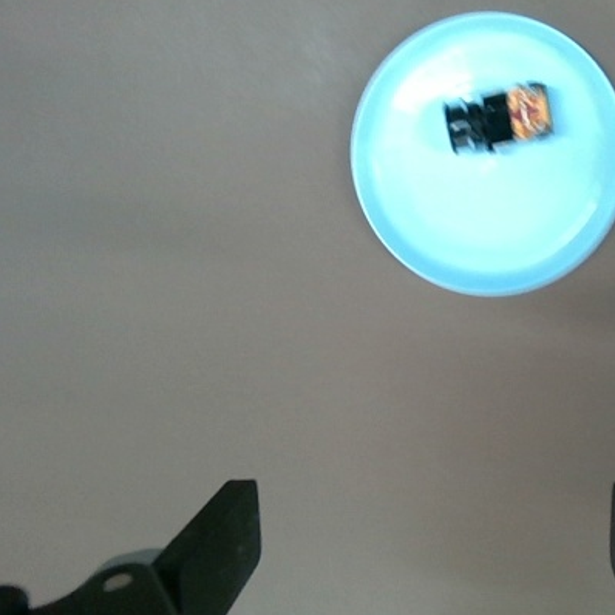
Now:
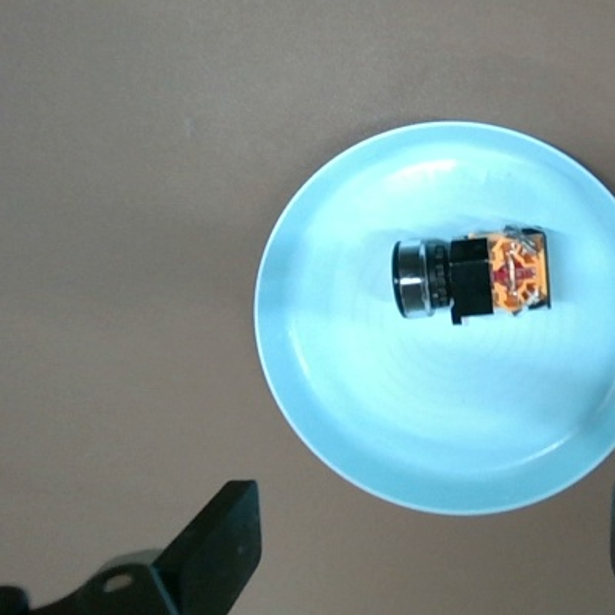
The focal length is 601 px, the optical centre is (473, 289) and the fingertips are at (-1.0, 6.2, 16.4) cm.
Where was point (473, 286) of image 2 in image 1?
[500, 124]
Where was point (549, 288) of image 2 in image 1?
[551, 120]
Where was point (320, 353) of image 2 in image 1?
[397, 188]
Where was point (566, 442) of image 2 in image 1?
[568, 236]
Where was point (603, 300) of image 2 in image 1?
[587, 130]
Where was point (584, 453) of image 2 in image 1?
[579, 242]
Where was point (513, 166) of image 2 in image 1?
[520, 42]
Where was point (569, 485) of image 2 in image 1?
[569, 269]
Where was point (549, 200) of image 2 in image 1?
[546, 64]
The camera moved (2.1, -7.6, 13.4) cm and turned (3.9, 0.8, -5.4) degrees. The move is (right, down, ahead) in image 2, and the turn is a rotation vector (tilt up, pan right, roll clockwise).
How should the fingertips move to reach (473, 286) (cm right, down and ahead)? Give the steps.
In image 1: (500, 124)
Lens distortion: small
Without the rotation = (500, 124) rotated by (-3.9, -0.8, 5.4) degrees = (504, 170)
Shift in y = 170 - 286 = -116 px
Pixels from centre = 170 - 289 = -119 px
Depth = (focal length * move down - pixels from centre * move ahead) / shift = (601 * (-7.6) - (-119) * 13.4) / (-116) = (-4567.6 - (-1594.6)) / (-116) = -2973 / (-116) = 25.6 cm
Right of the camera = (x - centre x) * depth / focal length = (473 - 473) * 25.6 / 601 = 0.0 cm
Down from the camera = (y - centre y) * depth / focal length = (286 - 289) * 25.6 / 601 = -0.1 cm
From the fingertips = (right, down, depth) - fingertips = (0.0, -0.1, 25.6) - (-1.0, 6.2, 16.4) = (1.0, -6.3, 9.2) cm
Between the fingers? no
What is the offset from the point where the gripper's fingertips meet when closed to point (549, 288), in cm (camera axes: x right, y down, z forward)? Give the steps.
In image 1: (551, 120)
Lens distortion: small
Without the rotation = (551, 120) rotated by (-3.9, -0.8, 5.4) degrees = (555, 171)
Shift in y = 171 - 288 = -117 px
Pixels from centre = 171 - 289 = -118 px
Depth = (focal length * move down - pixels from centre * move ahead) / shift = (601 * (-7.6) - (-118) * 13.4) / (-117) = (-4567.6 - (-1581.2)) / (-117) = -2986.4 / (-117) = 25.5 cm
Right of the camera = (x - centre x) * depth / focal length = (549 - 473) * 25.5 / 601 = 3.2 cm
Down from the camera = (y - centre y) * depth / focal length = (288 - 289) * 25.5 / 601 = 0.0 cm
From the fingertips = (right, down, depth) - fingertips = (3.2, 0.0, 25.5) - (-1.0, 6.2, 16.4) = (4.2, -6.2, 9.1) cm
Between the fingers? no
